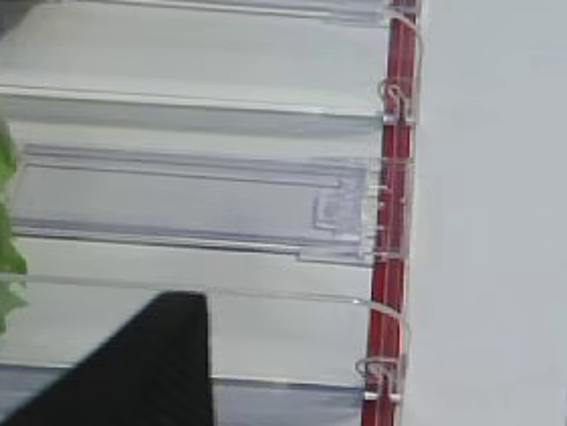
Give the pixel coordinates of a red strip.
396,196

